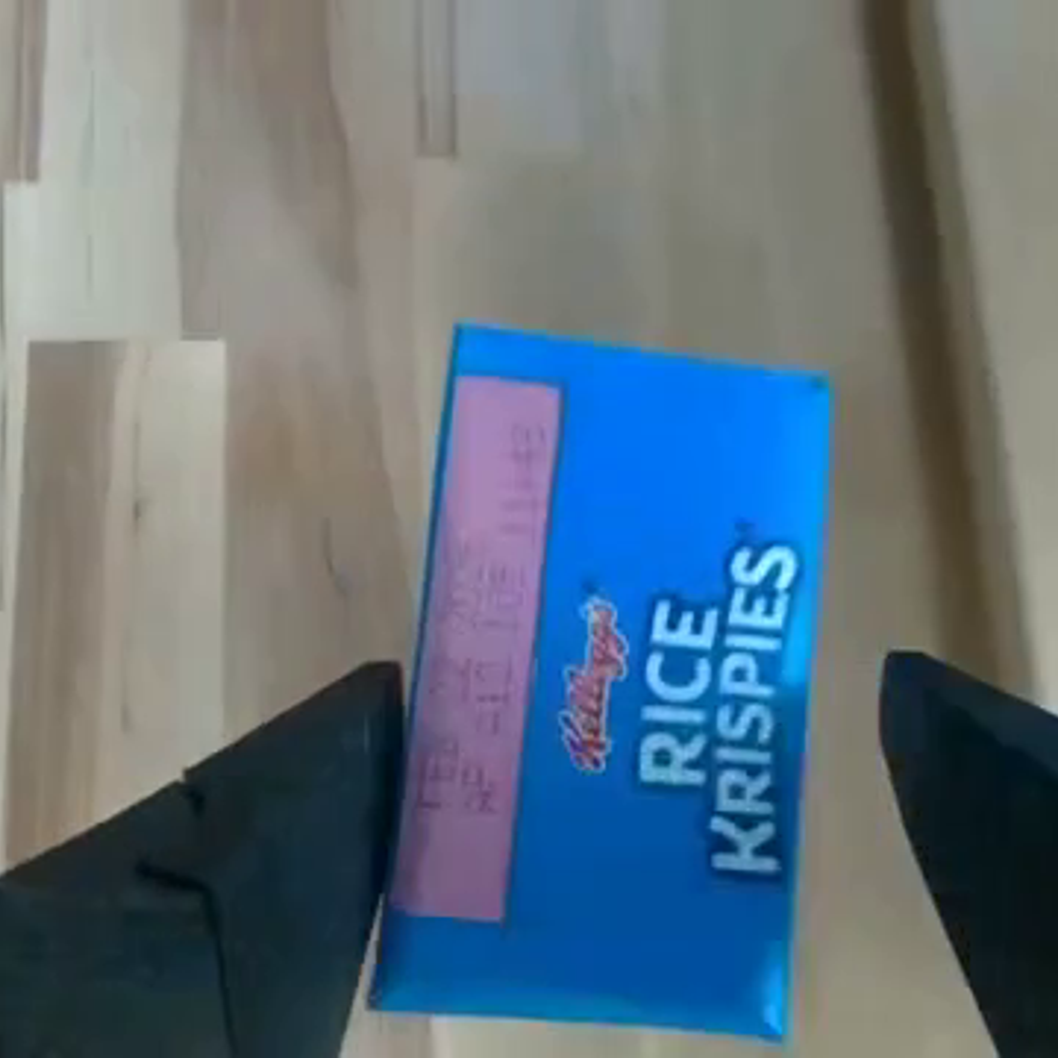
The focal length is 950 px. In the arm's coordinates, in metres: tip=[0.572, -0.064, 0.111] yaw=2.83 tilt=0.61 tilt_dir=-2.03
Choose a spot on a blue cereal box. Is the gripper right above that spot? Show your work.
Blue cereal box: at (621, 589)
Where the gripper would land: (653, 691)
Error right in the image ≈ -0.005 m
Error up in the image ≈ 0.010 m
Image right, in the arm's axes = (cos(yaw), sin(yaw)) = (cos(2.83), sin(2.83)) = (-0.952, 0.307)
Image up, in the arm's axes = (-sin(yaw), cos(yaw)) = (-0.307, -0.952)
Move = error right × image right + error up × image up = -0.005 × (-0.952, 0.307) + 0.010 × (-0.307, -0.952) = (0.002, -0.011) m
Target = tip + move = (0.572, -0.064) + (0.002, -0.011) = (0.574, -0.075) m
Length of the move = √(0.002² + (-0.011)²) = 0.011 m
Lined up (within 0.02 m)? 0.011 < 0.02, so yes
